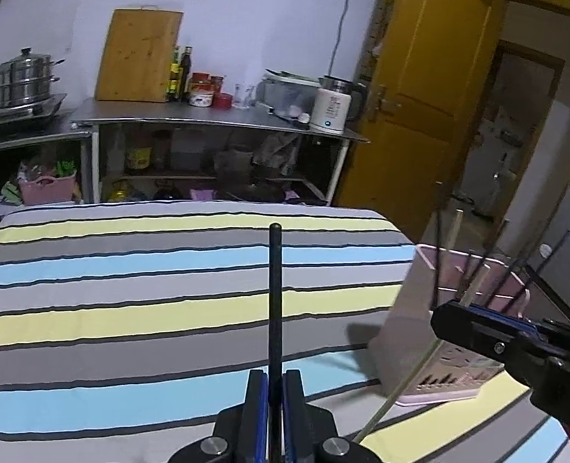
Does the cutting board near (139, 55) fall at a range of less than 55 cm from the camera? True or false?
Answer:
False.
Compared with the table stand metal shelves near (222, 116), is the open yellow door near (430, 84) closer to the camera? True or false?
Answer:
False.
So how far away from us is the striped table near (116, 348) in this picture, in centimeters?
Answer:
About 28.9 cm.
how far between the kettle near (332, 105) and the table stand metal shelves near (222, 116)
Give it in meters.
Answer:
About 0.442 m.
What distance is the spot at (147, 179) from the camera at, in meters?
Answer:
About 1.486 m.
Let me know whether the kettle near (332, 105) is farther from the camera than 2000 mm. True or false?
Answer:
False.
